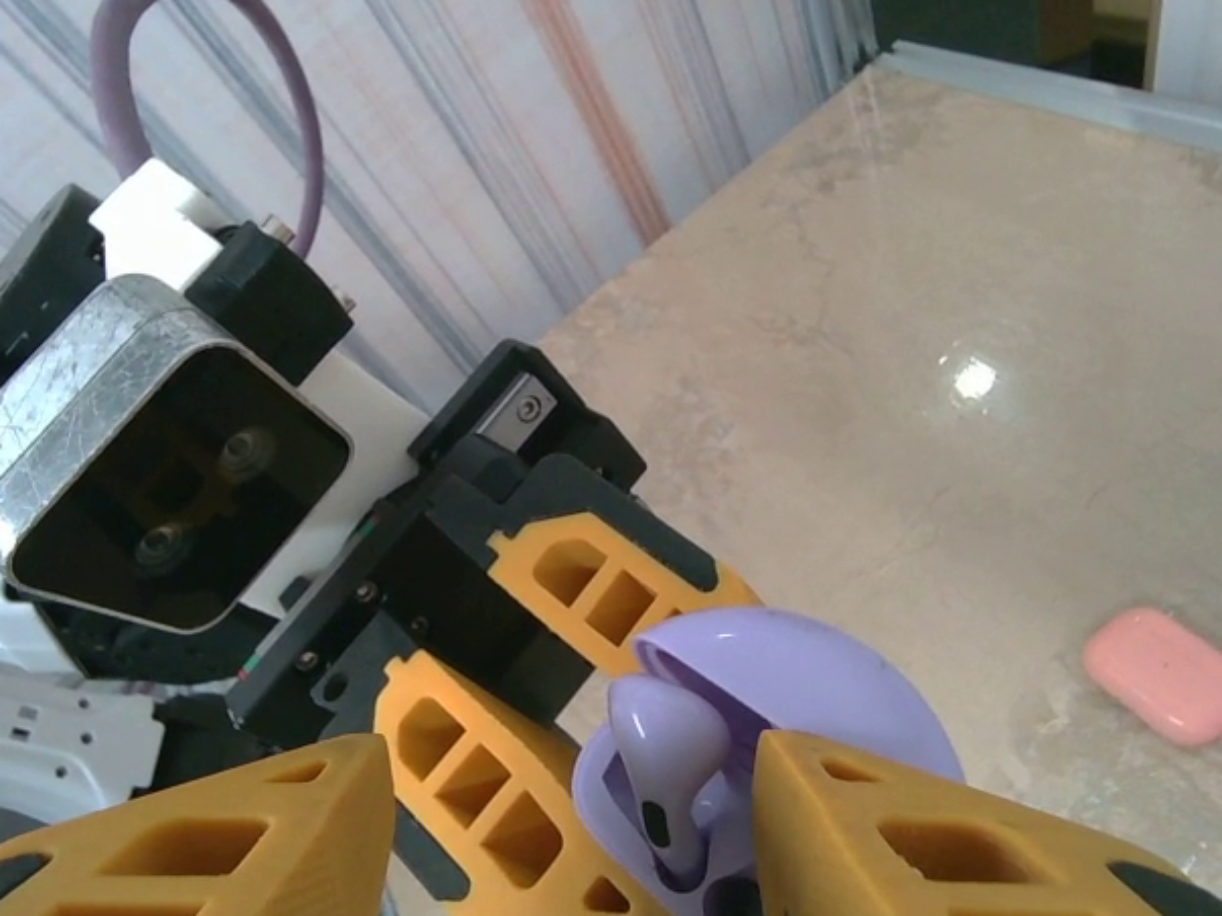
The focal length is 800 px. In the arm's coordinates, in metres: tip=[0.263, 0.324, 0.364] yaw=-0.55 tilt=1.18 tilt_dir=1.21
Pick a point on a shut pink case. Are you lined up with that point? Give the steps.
Shut pink case: pixel (1156, 673)
Spot straight below the gripper: (619, 802)
Error right in the image ≈ 0.137 m
Error up in the image ≈ 0.125 m
Image right, in the arm's axes = (cos(yaw), sin(yaw)) = (cos(-0.55), sin(-0.55)) = (0.853, -0.523)
Image up, in the arm's axes = (-sin(yaw), cos(yaw)) = (0.523, 0.853)
Move = error right × image right + error up × image up = 0.137 × (0.853, -0.523) + 0.125 × (0.523, 0.853) = (0.182, 0.035) m
New position = tip + move = (0.263, 0.324) + (0.182, 0.035) = (0.445, 0.359) m
Distance to move = √(0.182² + 0.035²) = 0.185 m
Lined up (within 0.02 m)? 0.185 ≥ 0.02, so no
